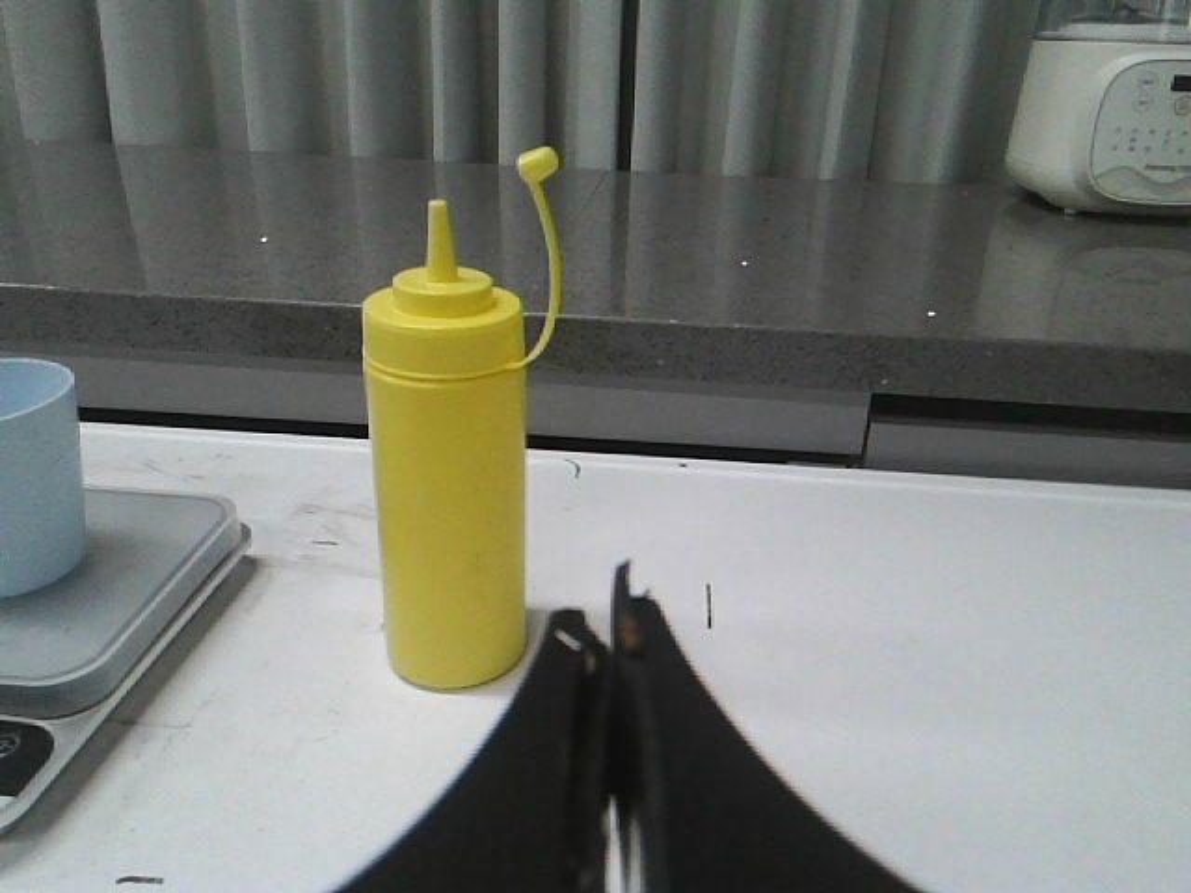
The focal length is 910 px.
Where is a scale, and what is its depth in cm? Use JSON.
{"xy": [80, 637], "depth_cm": 36.4}
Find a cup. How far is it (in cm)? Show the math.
Location: (43, 521)
Edges: (42, 361), (42, 586)
Size in pixels = 586 - 361 = 225 px
Actual size ≈ 9.6 cm
Depth = focal length · actual size / size in pixels = 910 · 9.6 / 225 = 38.8 cm
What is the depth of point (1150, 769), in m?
0.363
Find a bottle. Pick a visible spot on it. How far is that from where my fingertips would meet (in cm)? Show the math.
Where the fingertips would meet: at (613, 676), depth ≈ 11.7 cm
Bottle: at (443, 333), depth ≈ 32.9 cm
Forward = object depth - fingertip depth = 32.9 - 11.7 = 21.2 cm
Right of the fingertips ≈ -5.5 cm
Down from the fingertips ≈ -6.5 cm
Straight-line distance = √(forward² + right² + down²) = √(21.2² + (-5.5)² + (-6.5)²) = 22.8 cm
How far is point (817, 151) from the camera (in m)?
1.131
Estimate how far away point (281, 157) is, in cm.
113.6
